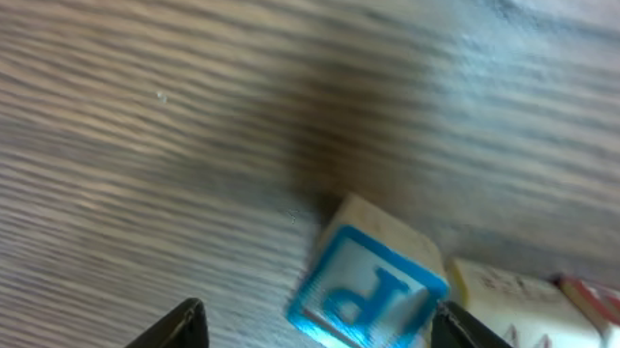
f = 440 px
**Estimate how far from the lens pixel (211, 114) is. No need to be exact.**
approx. 13 centimetres

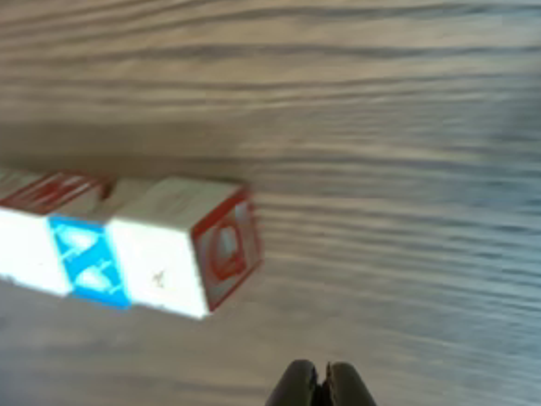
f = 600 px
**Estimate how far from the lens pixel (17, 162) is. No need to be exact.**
approx. 25 centimetres

